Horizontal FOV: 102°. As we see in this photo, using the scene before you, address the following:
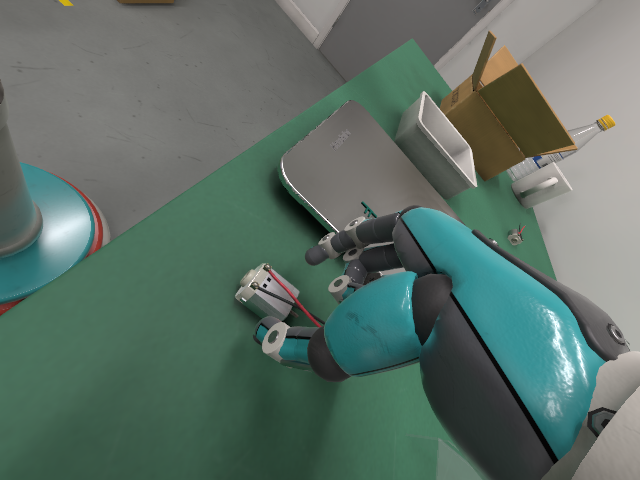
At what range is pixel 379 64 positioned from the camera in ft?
1.397

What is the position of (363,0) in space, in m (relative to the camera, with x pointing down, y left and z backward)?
(-1.791, -0.325, -1.955)

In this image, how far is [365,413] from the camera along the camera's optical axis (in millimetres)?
143

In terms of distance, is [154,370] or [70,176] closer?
[154,370]

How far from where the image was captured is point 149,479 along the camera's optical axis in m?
0.085

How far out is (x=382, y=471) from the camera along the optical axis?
135mm

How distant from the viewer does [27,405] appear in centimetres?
7.6

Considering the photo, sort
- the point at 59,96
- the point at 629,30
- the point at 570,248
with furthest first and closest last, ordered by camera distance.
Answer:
1. the point at 629,30
2. the point at 59,96
3. the point at 570,248

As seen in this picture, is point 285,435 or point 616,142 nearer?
point 285,435

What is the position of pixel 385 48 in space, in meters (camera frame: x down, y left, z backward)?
(-1.528, -0.523, -2.085)

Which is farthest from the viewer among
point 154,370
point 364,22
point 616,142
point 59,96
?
point 364,22

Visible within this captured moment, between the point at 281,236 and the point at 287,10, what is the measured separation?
2.771m

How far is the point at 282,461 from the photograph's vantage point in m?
0.110

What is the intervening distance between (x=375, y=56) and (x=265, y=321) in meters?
2.601

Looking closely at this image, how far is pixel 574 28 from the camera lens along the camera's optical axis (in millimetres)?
1550

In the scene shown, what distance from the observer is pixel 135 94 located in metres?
1.036

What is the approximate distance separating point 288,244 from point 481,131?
492 millimetres

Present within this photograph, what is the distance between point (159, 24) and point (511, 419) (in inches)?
71.62

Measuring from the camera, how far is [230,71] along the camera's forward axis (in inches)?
56.84

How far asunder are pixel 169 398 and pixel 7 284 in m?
0.694

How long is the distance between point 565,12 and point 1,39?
277.3 centimetres

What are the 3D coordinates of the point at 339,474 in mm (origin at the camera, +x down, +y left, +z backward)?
(109, -9, -122)
